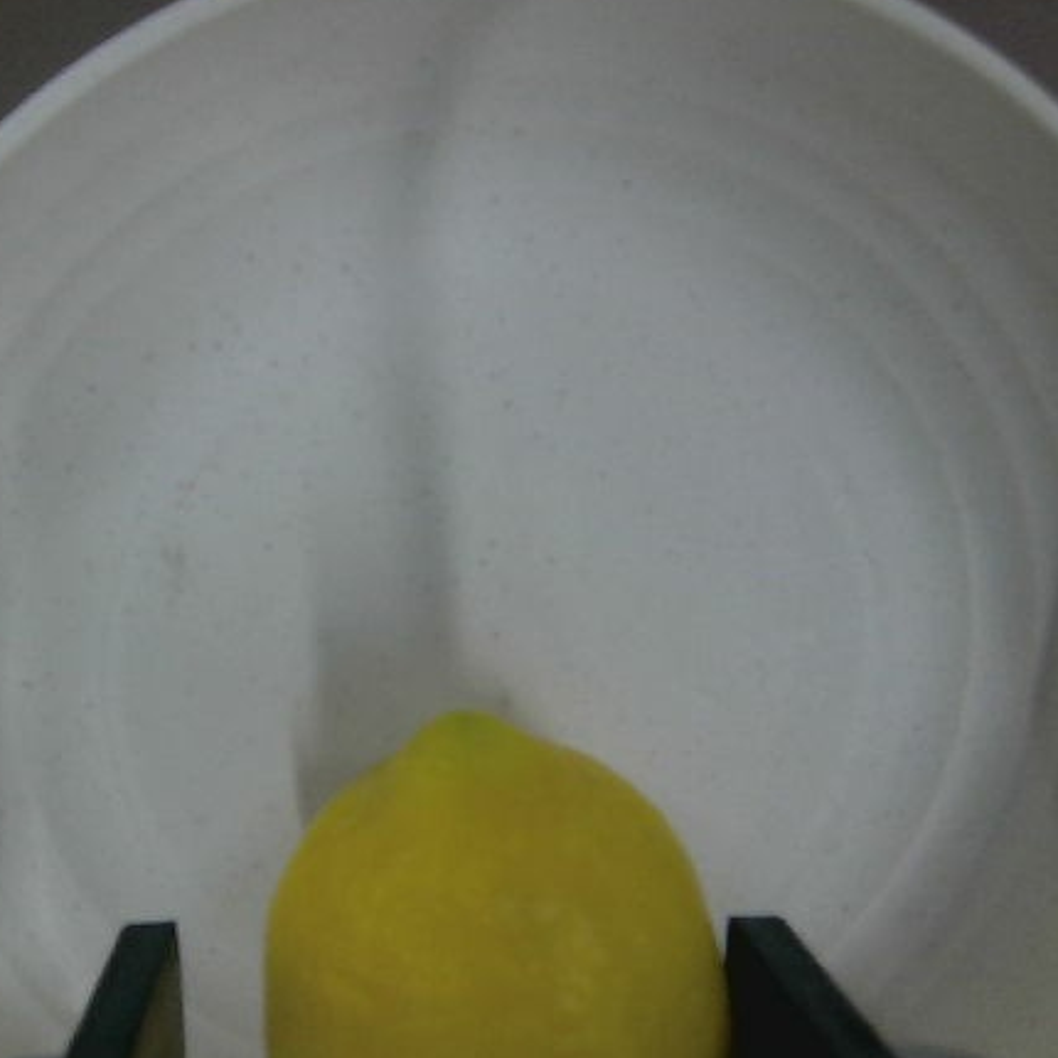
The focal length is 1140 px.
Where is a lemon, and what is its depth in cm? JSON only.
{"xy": [495, 970], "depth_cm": 12.4}
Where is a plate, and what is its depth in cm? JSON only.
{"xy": [616, 357], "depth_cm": 16.0}
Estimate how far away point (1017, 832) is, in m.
0.174
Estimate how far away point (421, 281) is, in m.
0.156
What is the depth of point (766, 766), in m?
0.177
